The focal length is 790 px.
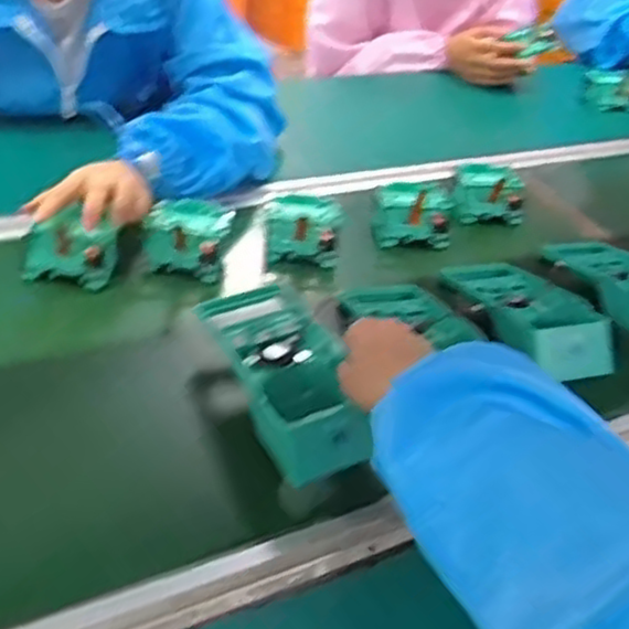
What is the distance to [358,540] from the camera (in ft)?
1.704

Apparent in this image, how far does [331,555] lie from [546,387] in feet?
0.575

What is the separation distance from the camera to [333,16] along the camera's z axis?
1.287 metres

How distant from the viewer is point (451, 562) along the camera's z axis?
421 mm

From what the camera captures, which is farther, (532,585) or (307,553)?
(307,553)

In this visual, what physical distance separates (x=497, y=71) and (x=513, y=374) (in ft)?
2.840

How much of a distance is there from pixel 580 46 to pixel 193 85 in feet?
2.648

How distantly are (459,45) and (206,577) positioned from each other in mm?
974

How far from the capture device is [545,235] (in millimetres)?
896

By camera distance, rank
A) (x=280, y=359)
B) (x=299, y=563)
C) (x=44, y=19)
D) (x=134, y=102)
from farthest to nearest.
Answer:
1. (x=134, y=102)
2. (x=44, y=19)
3. (x=280, y=359)
4. (x=299, y=563)

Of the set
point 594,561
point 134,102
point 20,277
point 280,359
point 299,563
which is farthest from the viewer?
point 134,102

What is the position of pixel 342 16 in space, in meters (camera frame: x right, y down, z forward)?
(0.046, -0.485, 1.286)

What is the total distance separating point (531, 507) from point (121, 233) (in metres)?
0.465

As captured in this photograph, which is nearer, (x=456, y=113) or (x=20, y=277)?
(x=20, y=277)

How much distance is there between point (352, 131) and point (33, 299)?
2.348ft

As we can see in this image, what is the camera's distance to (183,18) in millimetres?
885

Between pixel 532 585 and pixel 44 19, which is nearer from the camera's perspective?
pixel 532 585

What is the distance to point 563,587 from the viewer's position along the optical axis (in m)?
0.382

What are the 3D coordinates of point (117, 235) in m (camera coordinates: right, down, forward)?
(-0.176, -0.071, 0.709)

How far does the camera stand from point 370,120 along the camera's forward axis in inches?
50.05

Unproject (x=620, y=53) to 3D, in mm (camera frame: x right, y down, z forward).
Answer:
(556, -473, 1430)

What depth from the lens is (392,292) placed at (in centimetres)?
74.3

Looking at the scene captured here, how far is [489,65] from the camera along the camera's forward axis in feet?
3.964
